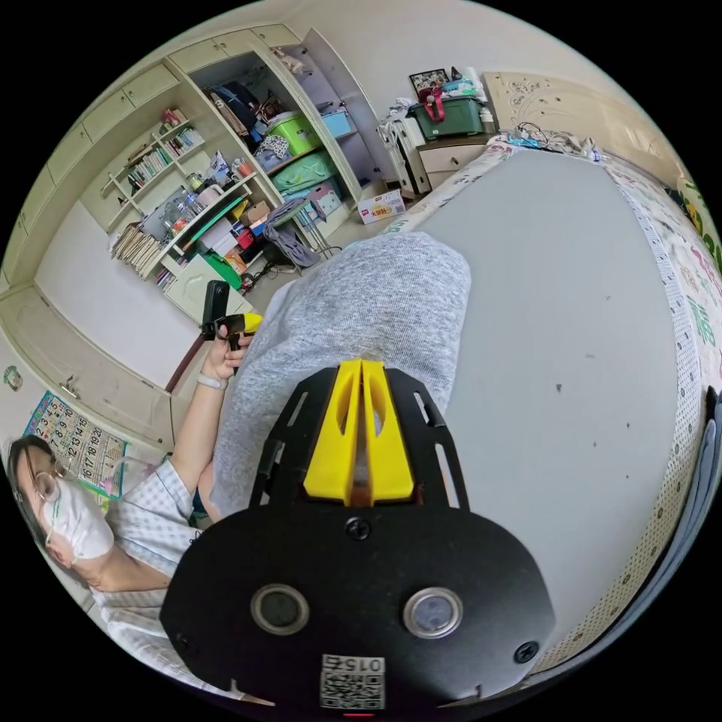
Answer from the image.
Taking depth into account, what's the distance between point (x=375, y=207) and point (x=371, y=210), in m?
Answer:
Best guess: 0.05 m.
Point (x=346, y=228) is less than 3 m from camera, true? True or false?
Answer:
True.
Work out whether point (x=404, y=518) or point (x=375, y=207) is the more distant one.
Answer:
That would be point (x=375, y=207).
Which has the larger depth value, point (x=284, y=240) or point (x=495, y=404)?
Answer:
Probably point (x=284, y=240).
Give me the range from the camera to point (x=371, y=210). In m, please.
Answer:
That's 1.50 m.
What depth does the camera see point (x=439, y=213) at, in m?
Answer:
Point (x=439, y=213) sits about 0.32 m away.
